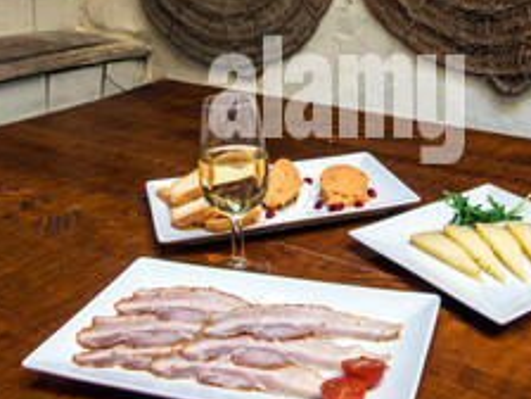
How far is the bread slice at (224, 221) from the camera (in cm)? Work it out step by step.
Edge pixels: (204, 223), (259, 218)
Physical span ≈ 6.8 cm
Apparent span = √((259 − 204)² + (223 − 218)²) = 55 px
Focal length ≈ 680 px
Depth = focal length × physical span / apparent span = 680 × 6.8 / 55 = 84.1 cm
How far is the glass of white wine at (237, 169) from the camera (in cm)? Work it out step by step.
Edge pixels: (233, 92), (233, 267)
Physical span ≈ 19.0 cm
Apparent span = 267 − 92 = 175 px
Depth = focal length × physical span / apparent span = 680 × 19.0 / 175 = 73.8 cm
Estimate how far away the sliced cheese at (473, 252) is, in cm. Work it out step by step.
Edge pixels: (448, 226), (504, 281)
Physical span ≈ 8.7 cm
Apparent span = √((504 − 448)² + (281 − 226)²) = 78 px
Depth = focal length × physical span / apparent span = 680 × 8.7 / 78 = 75.8 cm
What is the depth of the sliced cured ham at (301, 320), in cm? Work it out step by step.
Edge pixels: (208, 324), (400, 326)
Physical span ≈ 17.0 cm
Apparent span = √((400 − 208)² + (326 − 324)²) = 192 px
Depth = focal length × physical span / apparent span = 680 × 17.0 / 192 = 60.2 cm
